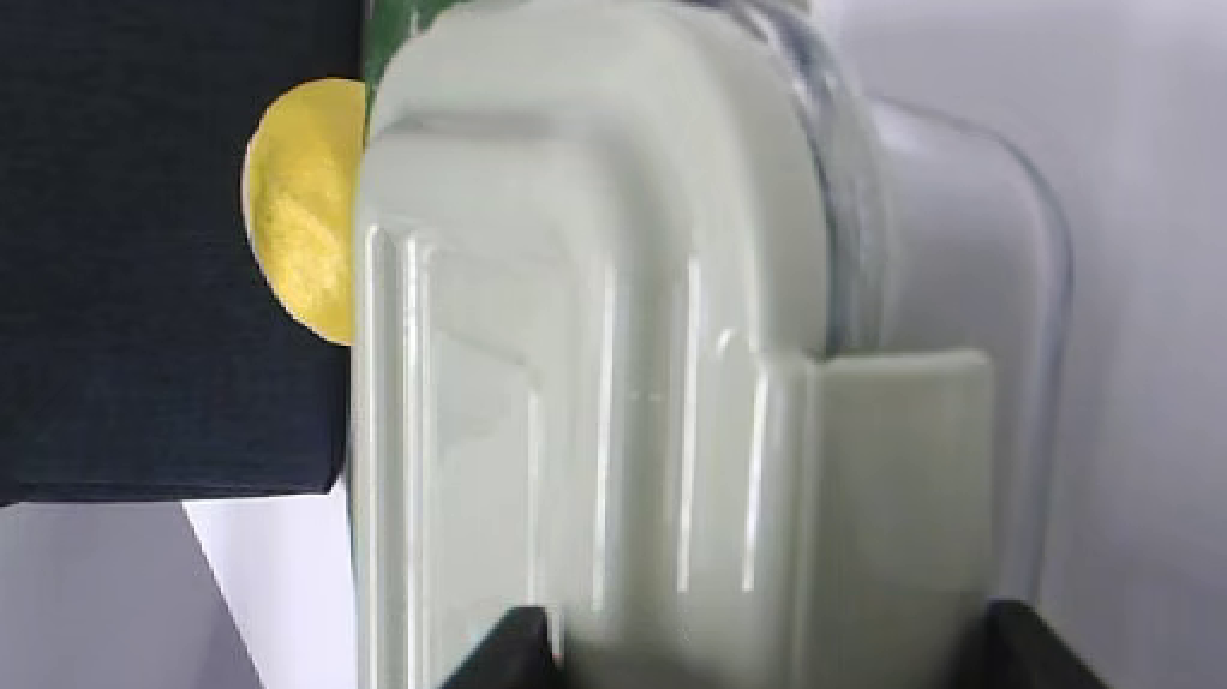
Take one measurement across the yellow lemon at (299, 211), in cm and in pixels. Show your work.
Actual size ≈ 5.5 cm
Edge pixels: (293, 315), (307, 82)
Apparent size = sqrt((307 - 293)^2 + (315 - 82)^2) = 233 px
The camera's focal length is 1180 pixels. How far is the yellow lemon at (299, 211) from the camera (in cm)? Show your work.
Distance from the camera = focal length * actual size / apparent size = 1180 * 5.5 / 233 = 27.9 cm
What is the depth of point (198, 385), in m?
0.350
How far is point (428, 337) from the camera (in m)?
0.142
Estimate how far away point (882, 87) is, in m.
0.161
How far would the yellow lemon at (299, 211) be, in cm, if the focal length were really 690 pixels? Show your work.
Distance from the camera = focal length * actual size / apparent size = 690 * 5.5 / 233 = 16.3 cm
